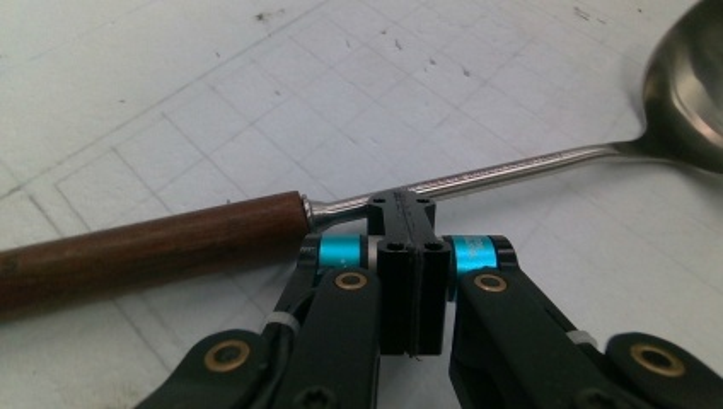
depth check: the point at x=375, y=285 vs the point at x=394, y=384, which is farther Comparing the point at x=375, y=285 with the point at x=394, y=384, the object at greater depth is the point at x=394, y=384.
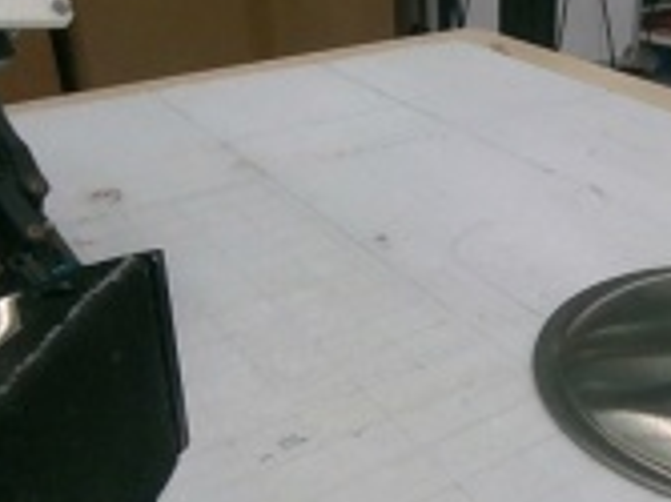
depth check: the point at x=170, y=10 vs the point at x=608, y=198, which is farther Comparing the point at x=170, y=10 with the point at x=608, y=198, the object at greater depth is the point at x=170, y=10.
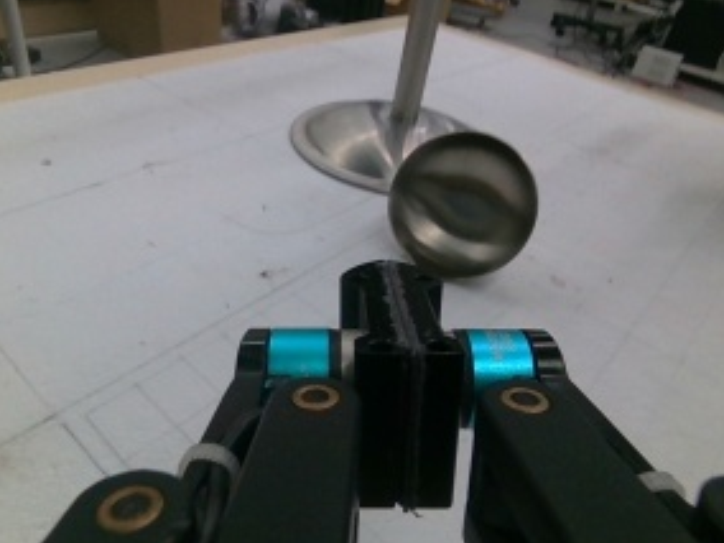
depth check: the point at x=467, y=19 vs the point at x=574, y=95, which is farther Comparing the point at x=467, y=19 with the point at x=574, y=95, the object at greater depth is the point at x=467, y=19.
